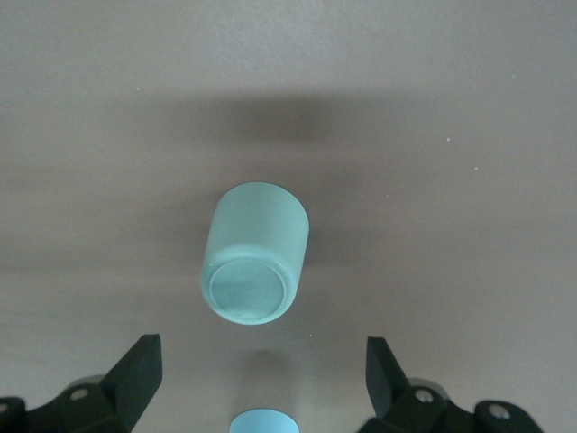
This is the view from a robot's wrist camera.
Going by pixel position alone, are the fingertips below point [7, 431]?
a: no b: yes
a: no
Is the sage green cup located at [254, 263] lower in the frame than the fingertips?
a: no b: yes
a: no
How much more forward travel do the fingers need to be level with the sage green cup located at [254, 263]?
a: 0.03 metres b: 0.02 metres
a: 0.03 metres
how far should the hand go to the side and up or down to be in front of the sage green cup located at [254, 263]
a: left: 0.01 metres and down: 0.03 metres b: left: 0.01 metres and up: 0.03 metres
b: left: 0.01 metres and up: 0.03 metres
